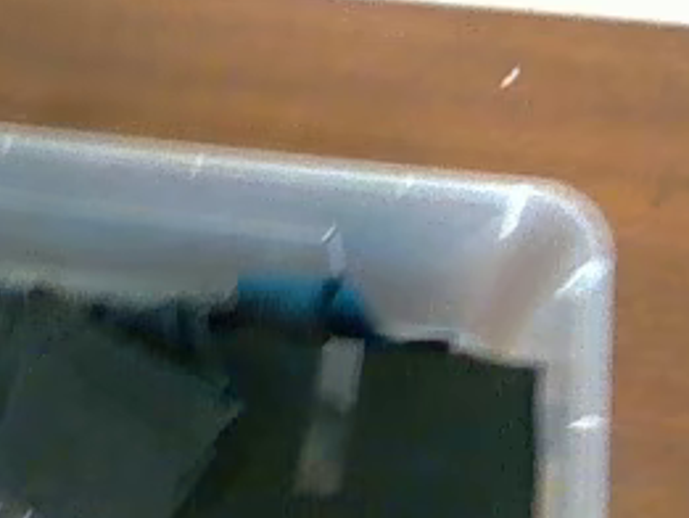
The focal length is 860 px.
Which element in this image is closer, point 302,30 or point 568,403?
point 568,403

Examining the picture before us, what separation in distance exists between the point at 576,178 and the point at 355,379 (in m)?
0.244

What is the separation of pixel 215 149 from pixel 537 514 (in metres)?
0.285

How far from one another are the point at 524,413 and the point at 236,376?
0.325 ft

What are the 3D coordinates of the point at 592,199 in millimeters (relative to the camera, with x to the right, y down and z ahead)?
(131, -32, 480)

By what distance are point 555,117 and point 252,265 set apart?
0.213 meters

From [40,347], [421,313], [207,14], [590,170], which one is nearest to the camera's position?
[40,347]

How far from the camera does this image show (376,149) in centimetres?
49.3

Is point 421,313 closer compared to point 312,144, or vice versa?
point 421,313

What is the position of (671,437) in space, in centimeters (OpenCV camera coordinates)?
(15.3, 8.5, 42.9)

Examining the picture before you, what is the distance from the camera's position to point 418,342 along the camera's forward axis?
1.018ft

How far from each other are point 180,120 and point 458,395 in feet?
0.906

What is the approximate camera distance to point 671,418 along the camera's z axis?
43.3cm

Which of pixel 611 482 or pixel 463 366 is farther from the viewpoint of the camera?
pixel 611 482

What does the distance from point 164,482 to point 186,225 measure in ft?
0.456

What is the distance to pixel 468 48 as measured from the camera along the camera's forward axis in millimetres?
521

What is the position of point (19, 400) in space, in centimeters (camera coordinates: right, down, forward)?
(-10.7, 4.6, 27.0)

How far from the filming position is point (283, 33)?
52.7 cm

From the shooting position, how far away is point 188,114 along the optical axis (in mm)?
502

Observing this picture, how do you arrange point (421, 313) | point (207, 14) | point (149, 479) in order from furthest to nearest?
point (207, 14), point (421, 313), point (149, 479)

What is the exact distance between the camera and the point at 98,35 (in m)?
0.527

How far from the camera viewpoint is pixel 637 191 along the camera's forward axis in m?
0.482

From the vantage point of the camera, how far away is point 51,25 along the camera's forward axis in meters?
0.531
